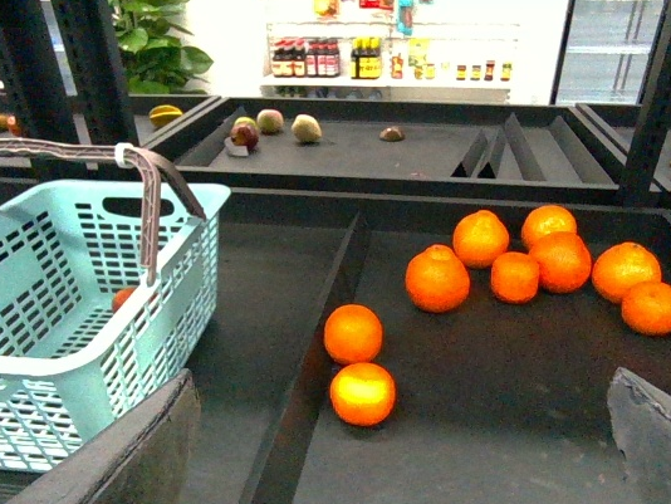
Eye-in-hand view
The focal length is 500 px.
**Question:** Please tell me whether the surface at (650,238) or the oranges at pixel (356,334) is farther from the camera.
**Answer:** the surface at (650,238)

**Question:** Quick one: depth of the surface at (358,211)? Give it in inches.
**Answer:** 37.7 in

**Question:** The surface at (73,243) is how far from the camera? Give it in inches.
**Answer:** 29.0 in

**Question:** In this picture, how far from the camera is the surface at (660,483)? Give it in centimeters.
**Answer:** 8.1 cm

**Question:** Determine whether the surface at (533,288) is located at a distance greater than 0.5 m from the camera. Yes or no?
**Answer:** yes

